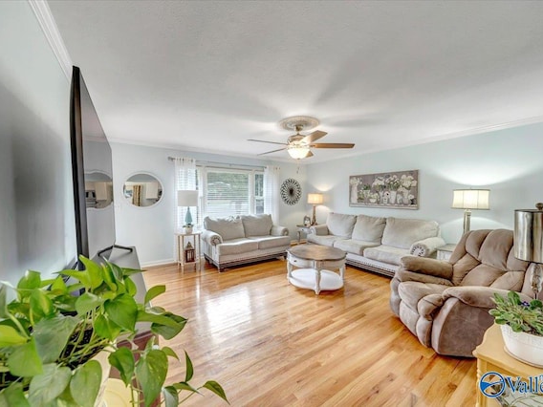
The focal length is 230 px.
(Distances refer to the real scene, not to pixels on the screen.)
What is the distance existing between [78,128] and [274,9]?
3.63ft

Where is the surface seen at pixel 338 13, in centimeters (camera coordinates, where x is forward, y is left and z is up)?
(125, -36, 102)

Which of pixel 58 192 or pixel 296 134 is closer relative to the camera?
pixel 58 192

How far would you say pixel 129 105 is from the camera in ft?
8.16

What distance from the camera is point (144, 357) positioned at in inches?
16.4

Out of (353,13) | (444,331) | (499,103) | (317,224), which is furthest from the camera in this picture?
(317,224)

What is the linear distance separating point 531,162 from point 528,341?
3.02m

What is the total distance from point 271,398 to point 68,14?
8.40ft

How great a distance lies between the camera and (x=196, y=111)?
8.64ft

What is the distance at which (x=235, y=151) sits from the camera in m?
4.83

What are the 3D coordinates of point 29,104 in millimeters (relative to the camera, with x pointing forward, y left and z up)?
(991, 1028, 420)

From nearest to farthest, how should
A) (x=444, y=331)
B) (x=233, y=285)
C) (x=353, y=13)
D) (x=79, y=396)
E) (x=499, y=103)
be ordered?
(x=79, y=396), (x=353, y=13), (x=444, y=331), (x=499, y=103), (x=233, y=285)

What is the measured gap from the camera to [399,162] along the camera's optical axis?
4.29 meters

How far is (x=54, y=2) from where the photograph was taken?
3.83 ft

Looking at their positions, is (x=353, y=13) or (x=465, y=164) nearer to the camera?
(x=353, y=13)

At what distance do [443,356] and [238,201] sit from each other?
4226mm

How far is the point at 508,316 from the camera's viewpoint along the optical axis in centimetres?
108

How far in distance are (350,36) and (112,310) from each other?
175 cm

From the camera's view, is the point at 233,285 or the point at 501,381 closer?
the point at 501,381

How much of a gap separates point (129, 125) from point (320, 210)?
175 inches

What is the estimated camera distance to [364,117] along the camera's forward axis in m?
2.81

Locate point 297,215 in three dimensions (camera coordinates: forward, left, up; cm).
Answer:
(625, -71, -32)

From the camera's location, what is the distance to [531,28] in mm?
1348
